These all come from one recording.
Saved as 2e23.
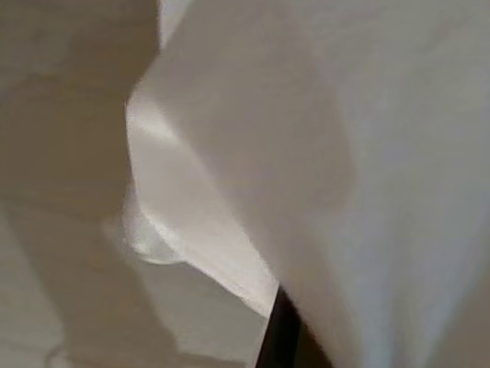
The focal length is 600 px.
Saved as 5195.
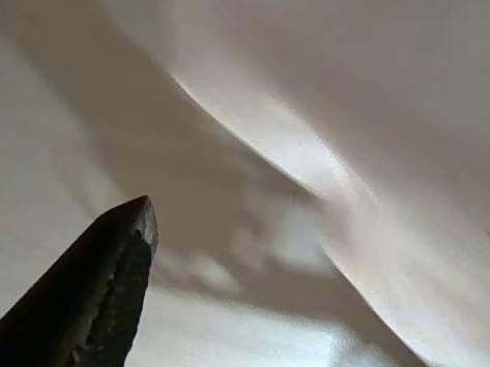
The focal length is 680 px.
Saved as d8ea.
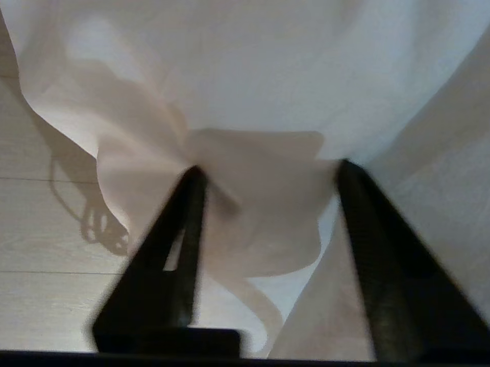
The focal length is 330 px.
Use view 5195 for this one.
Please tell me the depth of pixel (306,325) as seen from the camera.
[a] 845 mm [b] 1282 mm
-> a
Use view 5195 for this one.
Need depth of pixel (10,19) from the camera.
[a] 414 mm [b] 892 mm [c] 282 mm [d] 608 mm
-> b
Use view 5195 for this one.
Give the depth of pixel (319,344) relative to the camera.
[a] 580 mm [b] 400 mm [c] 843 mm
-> c
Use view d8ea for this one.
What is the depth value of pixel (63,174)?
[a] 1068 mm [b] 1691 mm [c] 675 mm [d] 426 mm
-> c
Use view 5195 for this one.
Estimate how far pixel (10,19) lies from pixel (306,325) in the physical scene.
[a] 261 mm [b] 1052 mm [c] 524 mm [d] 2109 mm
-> c
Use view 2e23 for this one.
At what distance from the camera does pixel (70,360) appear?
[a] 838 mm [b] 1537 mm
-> a
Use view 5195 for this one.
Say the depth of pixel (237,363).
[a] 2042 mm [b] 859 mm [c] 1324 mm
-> b
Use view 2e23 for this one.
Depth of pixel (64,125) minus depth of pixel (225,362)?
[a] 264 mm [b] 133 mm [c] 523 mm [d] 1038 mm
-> b
